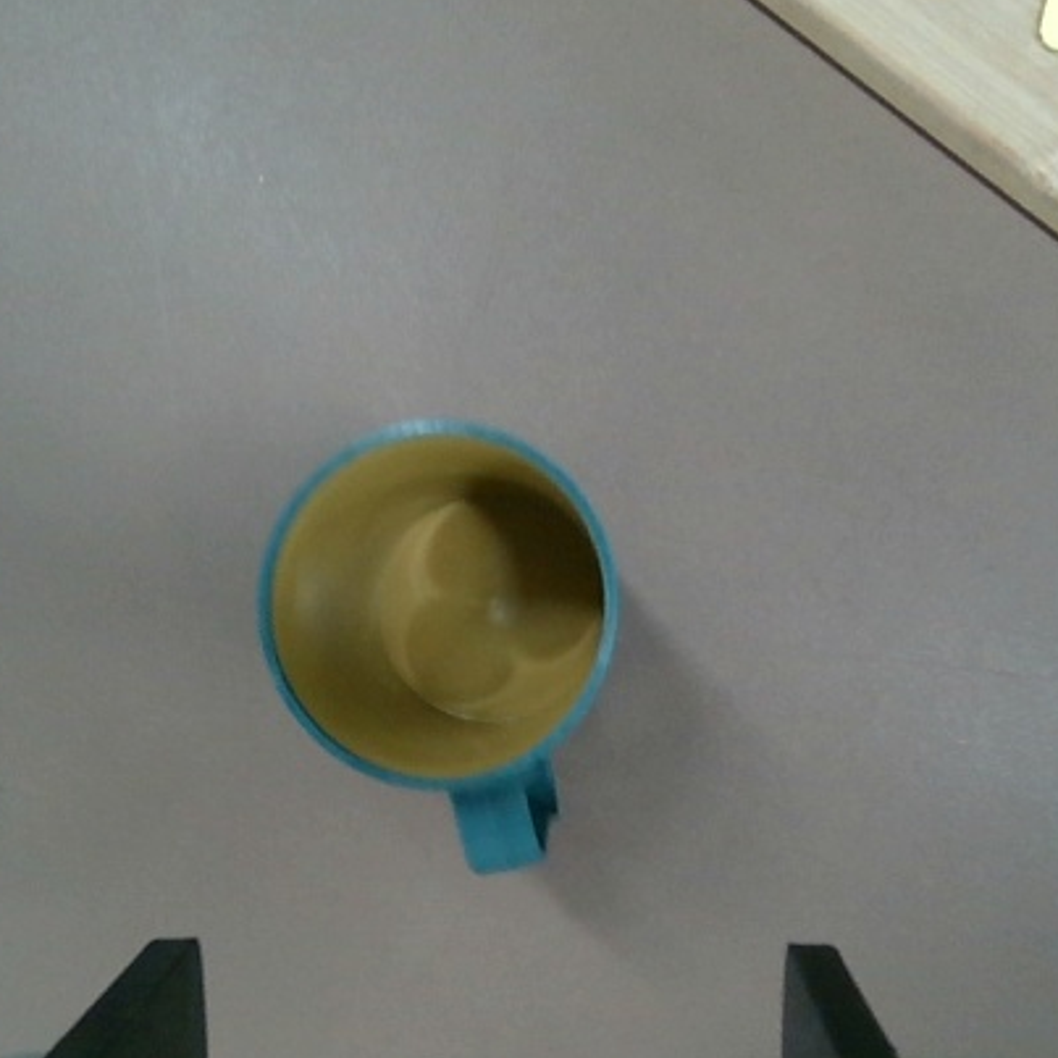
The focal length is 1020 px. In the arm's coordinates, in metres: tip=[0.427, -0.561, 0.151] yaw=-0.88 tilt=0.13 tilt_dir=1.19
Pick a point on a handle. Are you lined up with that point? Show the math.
Handle: pixel (505, 817)
Spot straight below the gripper: (558, 831)
Gap right in the picture ~ -0.007 m
Gap up in the picture ~ 0.016 m
Picture right, in the arm's axes = (cos(yaw), sin(yaw)) = (cos(-0.88), sin(-0.88)) = (0.637, -0.771)
Picture up, in the arm's axes = (-sin(yaw), cos(yaw)) = (0.771, 0.637)
Move = gap right * picture right + gap up * picture up = -0.007 * (0.637, -0.771) + 0.016 * (0.771, 0.637) = (0.008, 0.016) m
Target = tip + move = (0.427, -0.561) + (0.008, 0.016) = (0.435, -0.545) m
Distance to move = sqrt(0.008**2 + 0.016**2) = 0.018 m
Lined up (within 0.02 m)? 0.018 < 0.02, so yes
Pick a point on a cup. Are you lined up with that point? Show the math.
Cup: pixel (439, 581)
Spot straight below the gripper: (558, 831)
Gap right in the picture ~ -0.036 m
Gap up in the picture ~ 0.079 m
Picture right, in the arm's axes = (cos(yaw), sin(yaw)) = (cos(-0.88), sin(-0.88)) = (0.637, -0.771)
Picture up, in the arm's axes = (-sin(yaw), cos(yaw)) = (0.771, 0.637)
Move = gap right * picture right + gap up * picture up = -0.036 * (0.637, -0.771) + 0.079 * (0.771, 0.637) = (0.038, 0.078) m
Target = tip + move = (0.427, -0.561) + (0.038, 0.078) = (0.465, -0.483) m
Distance to move = sqrt(0.038**2 + 0.078**2) = 0.087 m
Lined up (within 0.02 m)? 0.087 >= 0.02, so no
